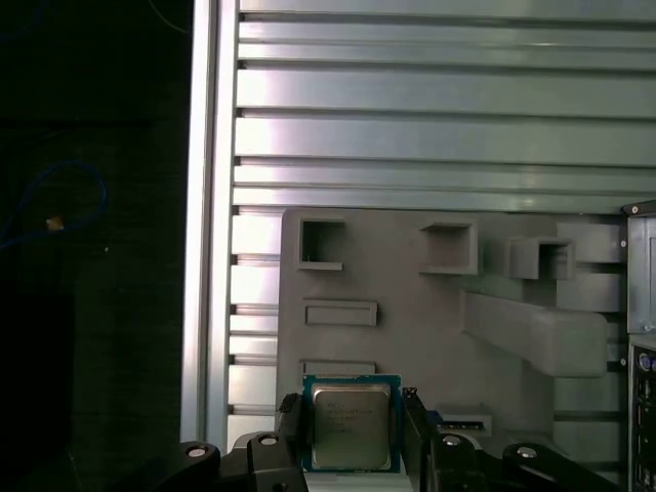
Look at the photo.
(1) Would you say the cpu at [352, 432] or the grey moulded holder tray at [411, 328] is farther from the camera?
Solution: the grey moulded holder tray
(2) From where this photo was taken, how far away is the point at [141, 221], in cm? Round it.
Solution: ~118 cm
(3) the depth at the point at [633, 310], in cm? Round it.
Solution: ~31 cm
